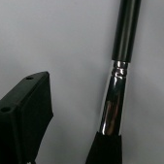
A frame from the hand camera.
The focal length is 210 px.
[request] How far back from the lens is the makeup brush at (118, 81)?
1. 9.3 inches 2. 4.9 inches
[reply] 2
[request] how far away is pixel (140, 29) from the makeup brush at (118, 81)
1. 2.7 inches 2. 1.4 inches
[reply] 2
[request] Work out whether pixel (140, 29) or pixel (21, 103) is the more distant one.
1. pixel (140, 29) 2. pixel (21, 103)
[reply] 1
